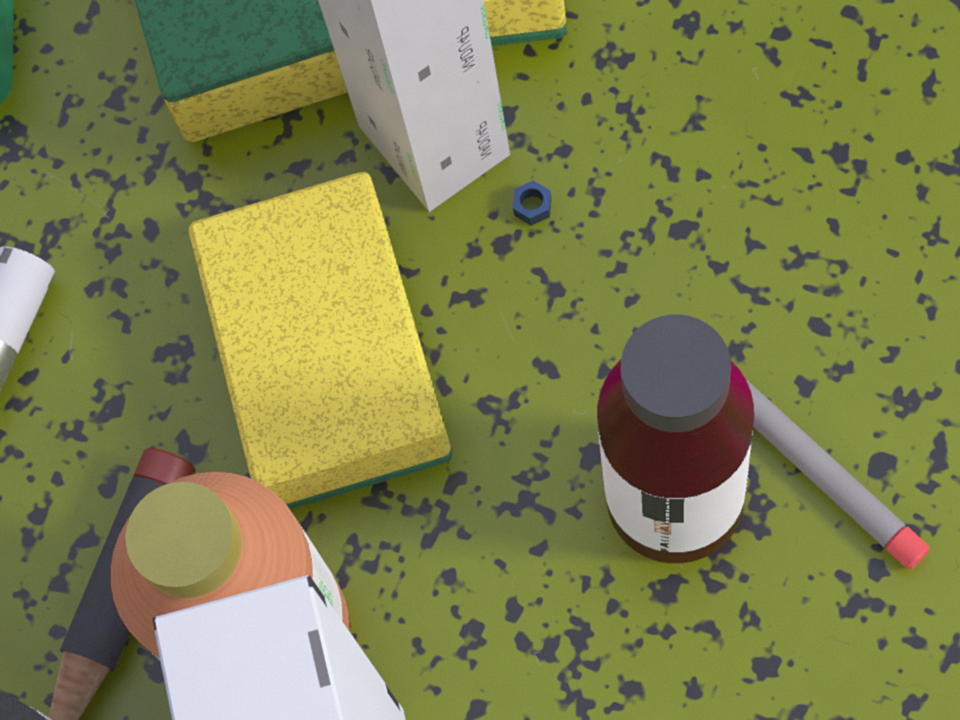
I'd like the distance from the camera to the sponge seen at (319, 342). Give it in cm. Just the number. 65.0
closest to cam between the pen seen at (837, 482) and the bottle seen at (675, 440)? bottle
How far away does the nut seen at (532, 192) sit from the point where this was shot, in cm? Just the number. 69.4
Say how far the nut seen at (532, 192) is from the pen seen at (837, 482). Give it in cm. Just the number. 15.0
